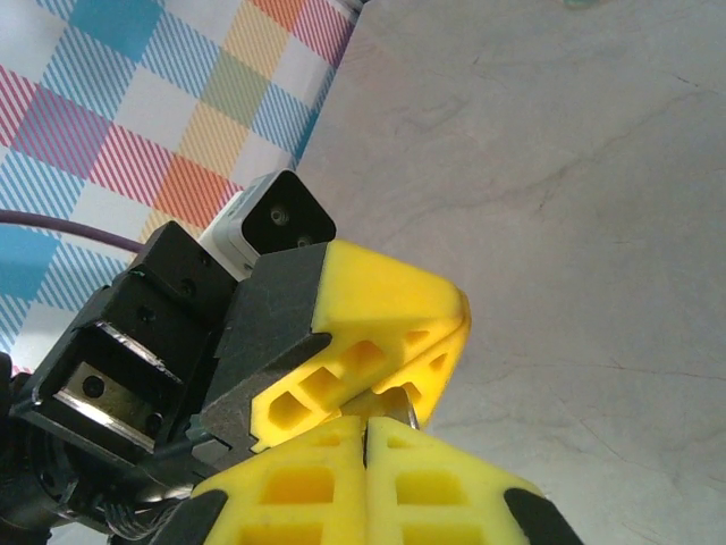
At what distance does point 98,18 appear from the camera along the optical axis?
22.56 inches

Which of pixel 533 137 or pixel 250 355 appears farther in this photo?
pixel 533 137

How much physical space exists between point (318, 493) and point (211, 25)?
0.736 metres

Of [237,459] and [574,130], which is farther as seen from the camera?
[574,130]

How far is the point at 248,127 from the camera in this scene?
0.707 meters

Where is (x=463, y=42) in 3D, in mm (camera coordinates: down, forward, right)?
(-252, 482, 115)

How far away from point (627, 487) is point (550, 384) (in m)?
0.069

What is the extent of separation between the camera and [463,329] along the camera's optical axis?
0.370 ft

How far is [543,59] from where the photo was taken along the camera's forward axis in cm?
38.5

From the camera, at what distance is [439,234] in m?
0.410

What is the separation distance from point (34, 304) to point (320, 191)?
406 millimetres

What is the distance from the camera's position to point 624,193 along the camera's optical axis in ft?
0.958

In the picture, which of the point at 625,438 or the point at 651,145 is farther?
the point at 651,145

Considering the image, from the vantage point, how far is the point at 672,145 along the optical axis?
27.9cm

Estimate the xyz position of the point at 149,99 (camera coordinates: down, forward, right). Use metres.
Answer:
(-0.245, 0.620, -0.293)

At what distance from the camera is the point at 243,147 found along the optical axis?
70.7 cm

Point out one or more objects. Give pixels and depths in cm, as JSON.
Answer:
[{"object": "small metal key", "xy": [391, 404], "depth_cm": 11.6}]

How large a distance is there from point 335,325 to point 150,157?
2.070 ft
